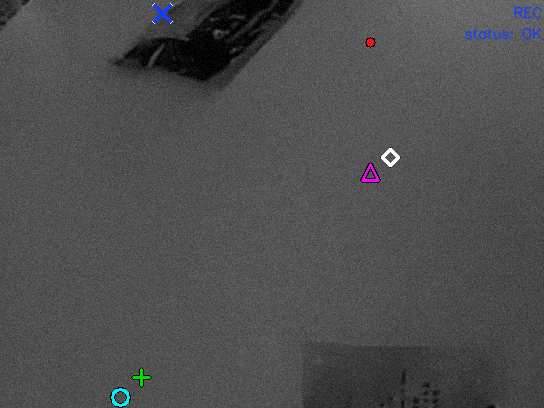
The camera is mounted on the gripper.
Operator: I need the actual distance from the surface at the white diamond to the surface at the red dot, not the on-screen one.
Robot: 10.0 centimetres or so.
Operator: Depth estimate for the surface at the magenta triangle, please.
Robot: The surface at the magenta triangle sits about 18.6 centimetres away.
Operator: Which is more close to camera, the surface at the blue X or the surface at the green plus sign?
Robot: Pretty sure it's the surface at the green plus sign.
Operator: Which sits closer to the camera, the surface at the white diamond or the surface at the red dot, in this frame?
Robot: The surface at the white diamond.
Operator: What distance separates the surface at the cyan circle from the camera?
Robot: 16.7 centimetres.
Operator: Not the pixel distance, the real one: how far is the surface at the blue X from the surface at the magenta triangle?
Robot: Approximately 29.2 centimetres.
